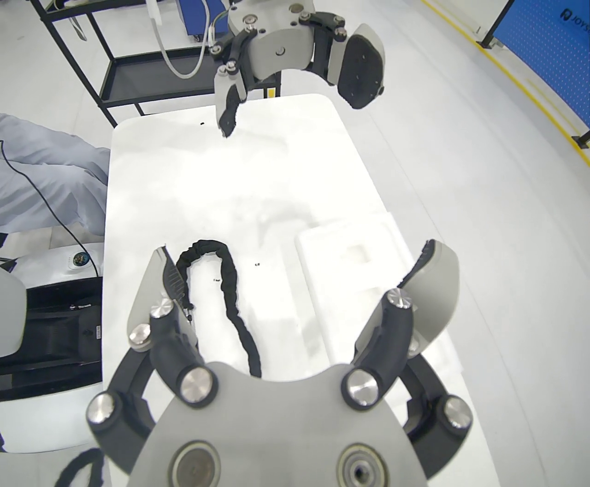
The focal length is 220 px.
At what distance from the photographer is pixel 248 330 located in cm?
39.0

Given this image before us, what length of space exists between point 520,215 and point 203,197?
5.966 ft

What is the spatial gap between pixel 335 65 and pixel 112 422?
25.4 centimetres

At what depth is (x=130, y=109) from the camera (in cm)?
135.4

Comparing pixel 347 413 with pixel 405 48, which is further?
pixel 405 48

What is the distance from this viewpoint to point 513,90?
178.6cm

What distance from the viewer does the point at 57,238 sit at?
99.7 cm

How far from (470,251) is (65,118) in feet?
8.199

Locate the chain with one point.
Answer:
[231,286]

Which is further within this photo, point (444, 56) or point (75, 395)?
point (444, 56)

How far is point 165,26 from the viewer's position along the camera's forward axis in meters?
1.730

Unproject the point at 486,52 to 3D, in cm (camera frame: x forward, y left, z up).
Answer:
(196.9, -200.8, 186.5)

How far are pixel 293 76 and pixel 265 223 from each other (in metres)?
1.599

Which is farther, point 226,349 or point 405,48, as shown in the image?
point 405,48

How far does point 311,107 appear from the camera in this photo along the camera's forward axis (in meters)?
0.592

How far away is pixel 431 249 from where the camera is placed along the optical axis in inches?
3.61

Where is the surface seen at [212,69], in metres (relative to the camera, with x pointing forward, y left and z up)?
(0.935, 0.338, 0.734)

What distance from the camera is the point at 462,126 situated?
1.521 meters
